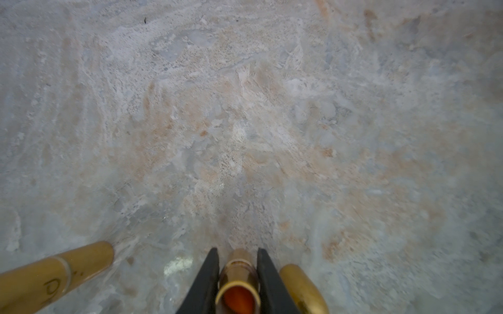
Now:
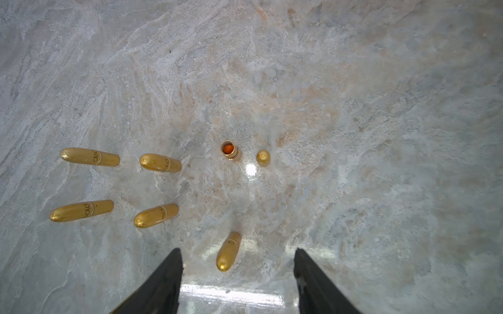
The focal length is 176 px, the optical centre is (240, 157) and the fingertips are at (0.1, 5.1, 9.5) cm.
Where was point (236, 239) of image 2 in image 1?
out of view
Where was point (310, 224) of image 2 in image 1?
out of view
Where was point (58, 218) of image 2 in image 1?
out of view
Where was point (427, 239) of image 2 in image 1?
out of view
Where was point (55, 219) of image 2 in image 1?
out of view
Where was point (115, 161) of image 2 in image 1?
out of view
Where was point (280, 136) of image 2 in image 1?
[332, 237]
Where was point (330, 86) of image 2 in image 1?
[430, 160]
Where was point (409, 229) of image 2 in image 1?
out of view
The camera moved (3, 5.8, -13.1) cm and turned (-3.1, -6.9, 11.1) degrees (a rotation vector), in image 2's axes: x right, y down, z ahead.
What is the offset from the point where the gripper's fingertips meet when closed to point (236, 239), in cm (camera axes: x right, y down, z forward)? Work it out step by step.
Match in image 1: out of view, so can't triangulate
Estimated depth ≈ 22.3 cm
Right of the camera ≈ -0.5 cm
Down from the camera ≈ 9.7 cm
Offset = (right, down, depth) - fingertips = (-0.5, 9.7, 22.3) - (0.1, 5.1, 9.5) = (-0.6, 4.6, 12.8) cm
Between the fingers? no
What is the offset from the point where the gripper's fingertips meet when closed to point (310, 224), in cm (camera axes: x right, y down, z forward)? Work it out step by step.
Match in image 1: out of view, so can't triangulate
Estimated depth ≈ 22.8 cm
Right of the camera ≈ 9.1 cm
Down from the camera ≈ 8.1 cm
Offset = (right, down, depth) - fingertips = (9.1, 8.1, 22.8) - (0.1, 5.1, 9.5) = (9.0, 3.0, 13.3) cm
Between the fingers? no
